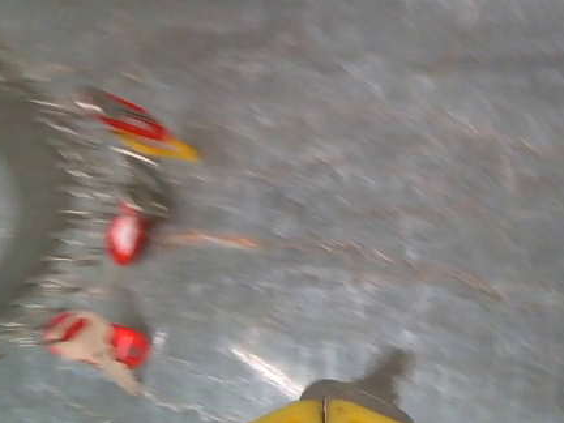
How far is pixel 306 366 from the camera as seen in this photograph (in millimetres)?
219

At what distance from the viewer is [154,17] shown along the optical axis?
0.965 ft

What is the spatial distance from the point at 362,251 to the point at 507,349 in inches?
2.68

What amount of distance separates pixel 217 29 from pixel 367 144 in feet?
0.354

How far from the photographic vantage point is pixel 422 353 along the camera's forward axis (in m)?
0.193

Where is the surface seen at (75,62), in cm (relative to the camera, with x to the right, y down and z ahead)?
(-12.5, -9.1, 32.7)

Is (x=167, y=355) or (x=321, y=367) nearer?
(x=321, y=367)

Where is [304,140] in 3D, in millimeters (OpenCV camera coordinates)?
(11, -32, 233)

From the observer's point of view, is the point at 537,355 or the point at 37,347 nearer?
the point at 537,355

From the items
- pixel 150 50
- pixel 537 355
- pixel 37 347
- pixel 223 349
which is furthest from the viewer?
pixel 37 347

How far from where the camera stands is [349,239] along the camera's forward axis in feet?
0.706

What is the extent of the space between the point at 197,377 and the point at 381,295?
4.09 inches

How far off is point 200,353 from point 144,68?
15.8 cm

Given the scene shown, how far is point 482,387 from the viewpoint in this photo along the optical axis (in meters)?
0.180

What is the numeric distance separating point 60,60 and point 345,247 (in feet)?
0.753

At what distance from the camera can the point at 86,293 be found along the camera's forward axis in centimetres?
29.7

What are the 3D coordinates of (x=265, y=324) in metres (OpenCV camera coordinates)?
(-0.007, 0.052, 0.232)

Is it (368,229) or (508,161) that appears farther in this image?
(368,229)

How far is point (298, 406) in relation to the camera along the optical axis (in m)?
0.085

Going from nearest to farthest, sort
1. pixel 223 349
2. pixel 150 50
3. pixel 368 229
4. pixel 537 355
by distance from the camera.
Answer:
pixel 537 355 → pixel 368 229 → pixel 223 349 → pixel 150 50

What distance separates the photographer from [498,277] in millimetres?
182

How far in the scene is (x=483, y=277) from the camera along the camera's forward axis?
18.4 cm

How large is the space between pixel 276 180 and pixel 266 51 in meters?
0.064
